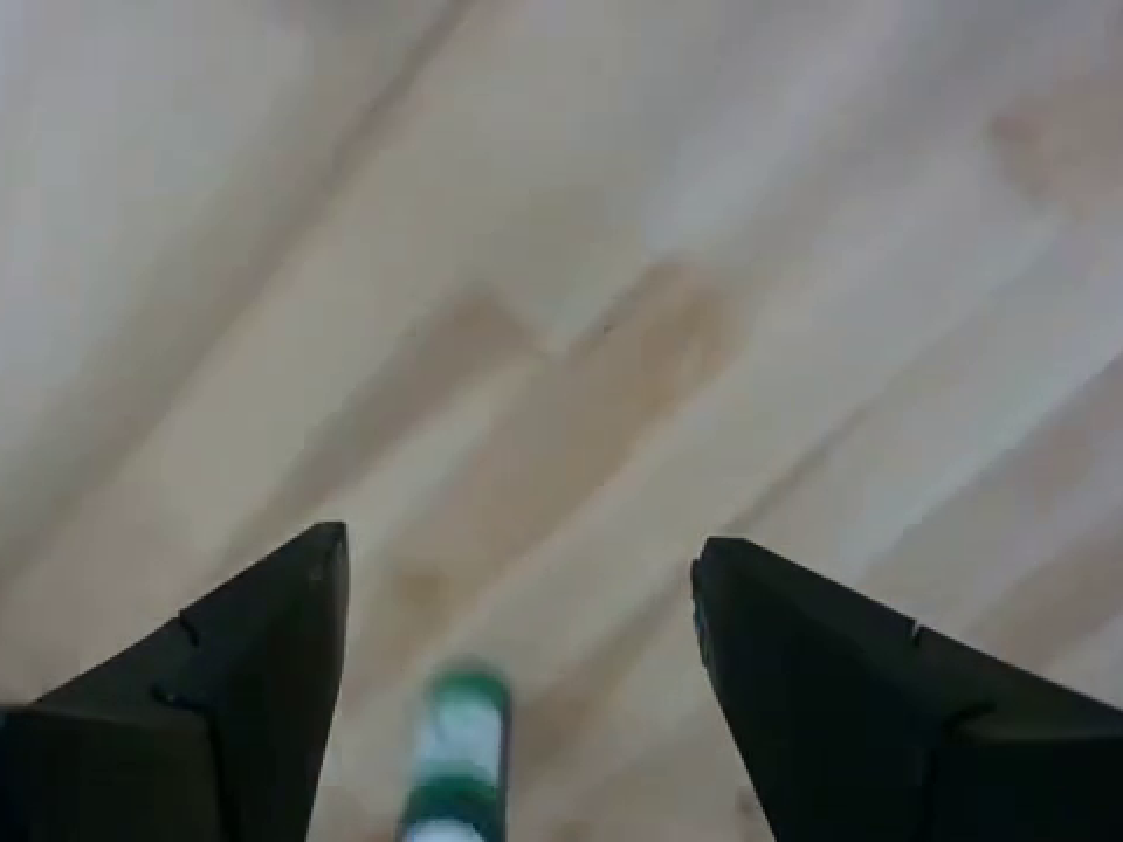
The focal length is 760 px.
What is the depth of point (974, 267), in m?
0.24
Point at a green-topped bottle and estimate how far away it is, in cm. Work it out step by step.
Location: (459, 749)
Opposite edges: (416, 752), (509, 755)
Apparent span = √((509 - 416)² + (755 - 752)²) = 93 px
True span ≈ 3.3 cm
Distance = focal length · true span / apparent span = 760 · 3.3 / 93 = 27.0 cm
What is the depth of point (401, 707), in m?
0.31
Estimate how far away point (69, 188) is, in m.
0.26
